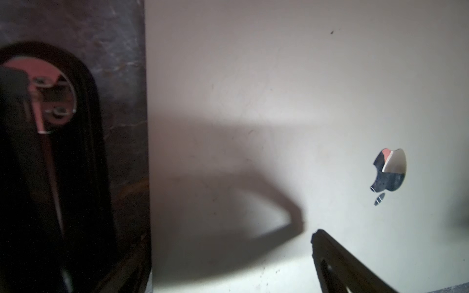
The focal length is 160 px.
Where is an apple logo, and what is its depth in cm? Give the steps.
Location: (389, 163)
Opposite edges: (386, 189), (391, 150)
Apparent size = sqrt((391 - 386)^2 + (189 - 150)^2) = 39 px
Real size ≈ 2.6 cm
Depth = focal length * real size / apparent size = 160 * 2.6 / 39 = 10.7 cm
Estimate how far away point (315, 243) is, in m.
0.09
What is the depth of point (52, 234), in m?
0.08
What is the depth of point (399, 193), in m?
0.12
